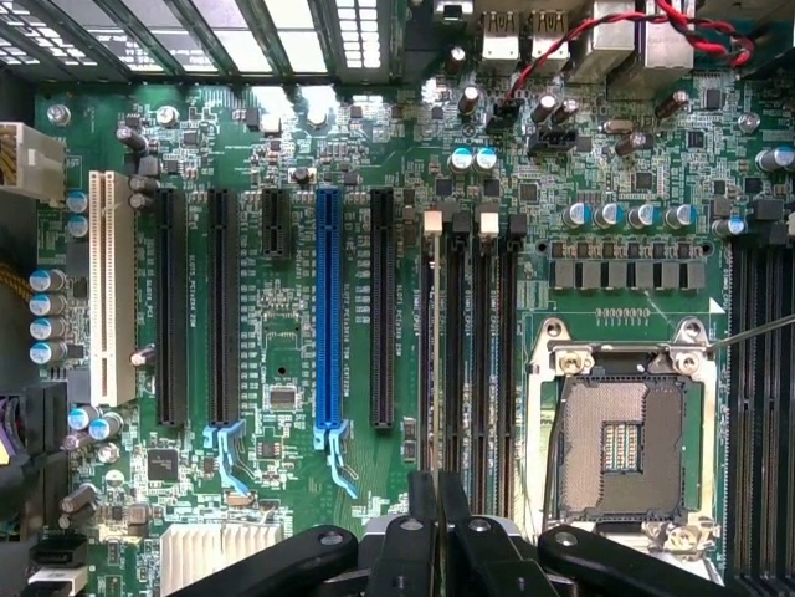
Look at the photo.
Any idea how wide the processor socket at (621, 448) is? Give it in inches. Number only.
1.9
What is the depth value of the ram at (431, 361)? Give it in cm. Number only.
19.3
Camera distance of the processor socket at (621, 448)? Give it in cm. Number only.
19.4
